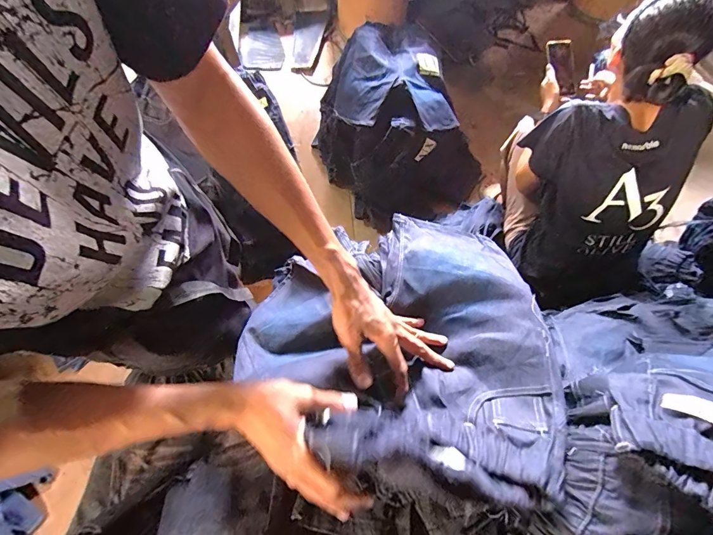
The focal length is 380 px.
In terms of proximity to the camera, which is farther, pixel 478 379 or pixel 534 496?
pixel 478 379

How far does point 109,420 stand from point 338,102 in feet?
4.782

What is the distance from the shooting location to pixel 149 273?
387 mm

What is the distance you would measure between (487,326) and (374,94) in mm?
1181

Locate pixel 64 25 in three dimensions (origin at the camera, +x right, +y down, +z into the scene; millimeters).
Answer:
(-175, -145, 228)

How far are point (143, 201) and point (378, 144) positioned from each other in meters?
1.216

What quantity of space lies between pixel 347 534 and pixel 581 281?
1005 mm

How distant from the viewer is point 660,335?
794mm

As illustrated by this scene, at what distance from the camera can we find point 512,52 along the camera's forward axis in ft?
7.581

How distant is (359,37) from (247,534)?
160.0 cm

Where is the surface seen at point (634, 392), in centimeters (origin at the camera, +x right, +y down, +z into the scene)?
(31.2, 14.1, 42.6)

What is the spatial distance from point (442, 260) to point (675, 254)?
1.281 m

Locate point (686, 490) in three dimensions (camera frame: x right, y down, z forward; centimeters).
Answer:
(30.5, 20.6, 35.0)

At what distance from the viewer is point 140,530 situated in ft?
1.850

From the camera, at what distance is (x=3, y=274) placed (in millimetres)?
203

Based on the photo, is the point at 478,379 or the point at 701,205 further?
the point at 701,205

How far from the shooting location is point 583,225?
3.506ft

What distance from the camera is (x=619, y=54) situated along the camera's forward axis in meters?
0.851

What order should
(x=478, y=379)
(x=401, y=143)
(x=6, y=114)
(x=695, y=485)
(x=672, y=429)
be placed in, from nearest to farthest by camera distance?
(x=6, y=114) → (x=695, y=485) → (x=672, y=429) → (x=478, y=379) → (x=401, y=143)

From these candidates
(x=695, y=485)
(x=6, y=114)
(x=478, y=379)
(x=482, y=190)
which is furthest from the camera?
(x=482, y=190)

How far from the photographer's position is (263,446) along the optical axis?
392 mm

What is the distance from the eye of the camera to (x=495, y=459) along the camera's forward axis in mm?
418

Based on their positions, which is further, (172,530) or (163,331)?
(172,530)
